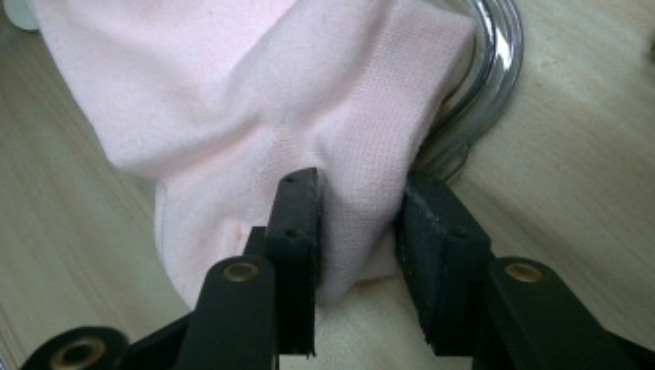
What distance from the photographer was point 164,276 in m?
0.135

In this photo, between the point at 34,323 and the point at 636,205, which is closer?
the point at 636,205

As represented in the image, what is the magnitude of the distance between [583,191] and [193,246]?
3.86 inches

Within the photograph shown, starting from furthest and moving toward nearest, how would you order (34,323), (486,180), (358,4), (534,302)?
(34,323) > (486,180) > (358,4) > (534,302)

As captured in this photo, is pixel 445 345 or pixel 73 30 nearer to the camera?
pixel 445 345

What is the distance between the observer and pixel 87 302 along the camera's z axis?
0.142 m

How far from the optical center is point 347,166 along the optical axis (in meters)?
0.090

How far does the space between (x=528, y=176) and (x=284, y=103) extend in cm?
6.5

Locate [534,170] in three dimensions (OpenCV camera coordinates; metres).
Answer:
(0.053, -0.004, 0.110)

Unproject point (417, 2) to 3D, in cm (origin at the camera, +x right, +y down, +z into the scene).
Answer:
(1.9, -3.9, 9.2)

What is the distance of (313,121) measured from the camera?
96mm

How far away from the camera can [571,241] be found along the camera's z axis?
106 millimetres

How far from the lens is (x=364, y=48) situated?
9.2 cm

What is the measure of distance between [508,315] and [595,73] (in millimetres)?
79

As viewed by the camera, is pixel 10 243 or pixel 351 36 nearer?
pixel 351 36

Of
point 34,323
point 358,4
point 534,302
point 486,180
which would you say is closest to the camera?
point 534,302

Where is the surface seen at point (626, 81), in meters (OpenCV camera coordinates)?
(0.074, -0.026, 0.106)

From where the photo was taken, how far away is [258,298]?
6.3cm

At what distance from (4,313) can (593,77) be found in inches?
7.91

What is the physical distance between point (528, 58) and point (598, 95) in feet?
0.064

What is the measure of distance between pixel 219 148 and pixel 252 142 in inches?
0.40

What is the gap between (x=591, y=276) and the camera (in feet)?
0.341

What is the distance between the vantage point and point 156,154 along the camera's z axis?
0.107 m
